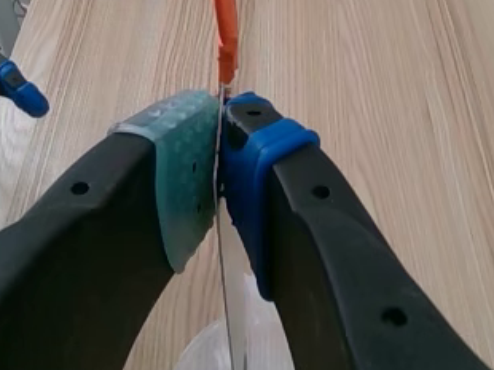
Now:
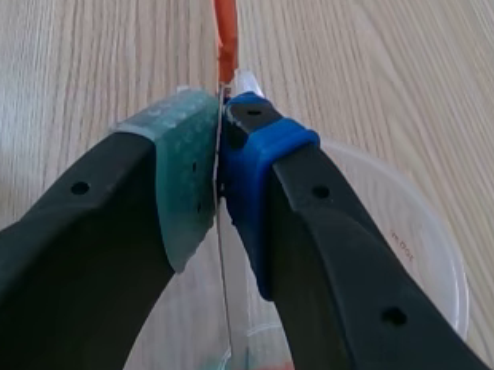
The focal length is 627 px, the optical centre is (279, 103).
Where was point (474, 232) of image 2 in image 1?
hidden
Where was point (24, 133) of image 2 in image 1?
hidden
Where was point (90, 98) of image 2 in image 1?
hidden
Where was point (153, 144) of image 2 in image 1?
on the gripper
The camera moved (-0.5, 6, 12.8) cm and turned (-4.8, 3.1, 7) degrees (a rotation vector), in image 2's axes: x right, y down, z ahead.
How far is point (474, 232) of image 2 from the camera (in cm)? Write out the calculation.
Match in image 1: hidden, so can't triangulate
Depth by eye ≈ 26.6 cm
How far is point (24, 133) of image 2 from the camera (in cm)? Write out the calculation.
Match in image 1: hidden, so can't triangulate
Depth by eye ≈ 28.9 cm
